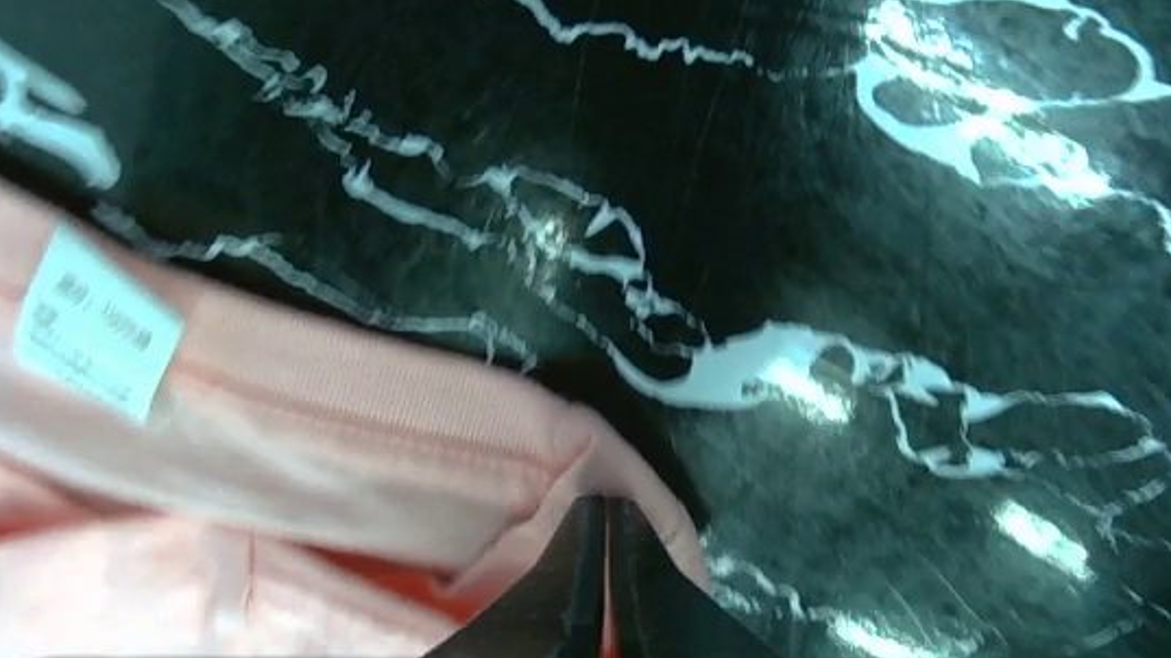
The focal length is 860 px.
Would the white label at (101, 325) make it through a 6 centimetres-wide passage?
yes

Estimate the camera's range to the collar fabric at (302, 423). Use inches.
Somewhere near 5.8 inches.

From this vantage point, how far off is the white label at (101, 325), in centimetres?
Looks like 13.1 centimetres.

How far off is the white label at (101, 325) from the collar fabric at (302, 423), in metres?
~0.034 metres

